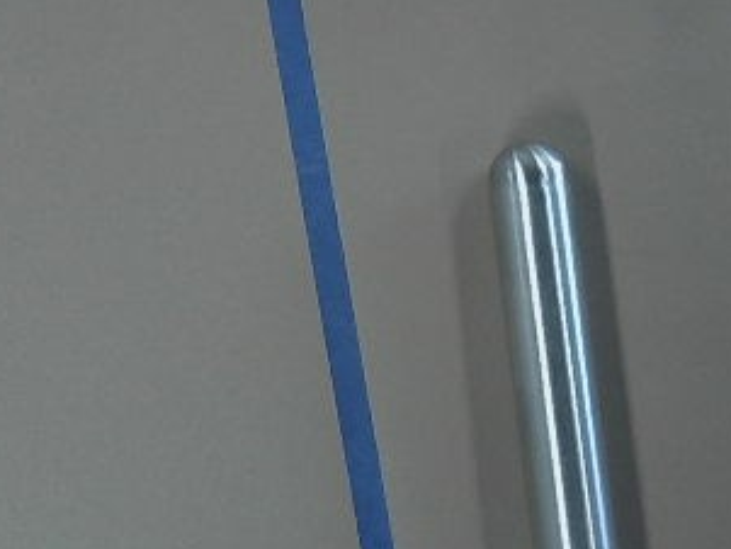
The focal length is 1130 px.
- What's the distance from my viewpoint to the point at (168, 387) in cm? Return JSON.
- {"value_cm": 34.5}
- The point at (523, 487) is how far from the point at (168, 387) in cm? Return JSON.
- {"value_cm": 11.2}
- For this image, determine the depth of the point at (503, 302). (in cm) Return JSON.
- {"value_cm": 34.2}
